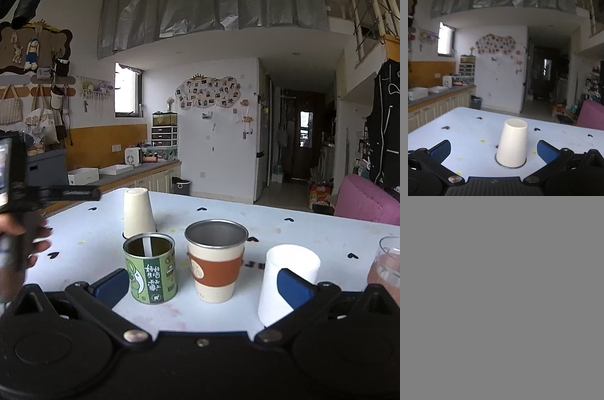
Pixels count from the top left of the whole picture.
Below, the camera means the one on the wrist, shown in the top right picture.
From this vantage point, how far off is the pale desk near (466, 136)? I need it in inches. roughly 16 inches
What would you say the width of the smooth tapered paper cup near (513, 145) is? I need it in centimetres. roughly 6 centimetres
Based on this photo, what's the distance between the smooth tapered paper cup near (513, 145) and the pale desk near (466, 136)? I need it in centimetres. roughly 19 centimetres
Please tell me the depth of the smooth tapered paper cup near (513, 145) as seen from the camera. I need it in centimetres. roughly 28 centimetres
